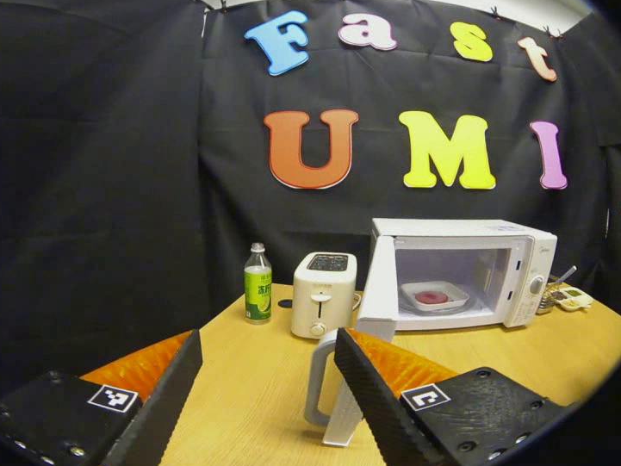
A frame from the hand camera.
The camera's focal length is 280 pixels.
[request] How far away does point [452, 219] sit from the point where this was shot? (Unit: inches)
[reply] 32.3 inches
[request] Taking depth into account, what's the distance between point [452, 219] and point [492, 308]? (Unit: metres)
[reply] 0.405 metres
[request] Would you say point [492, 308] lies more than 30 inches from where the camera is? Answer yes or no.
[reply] no
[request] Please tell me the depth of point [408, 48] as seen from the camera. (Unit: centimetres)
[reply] 76.5 centimetres
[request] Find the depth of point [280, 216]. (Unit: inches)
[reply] 34.1 inches
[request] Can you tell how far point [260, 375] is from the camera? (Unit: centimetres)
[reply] 37.9 centimetres
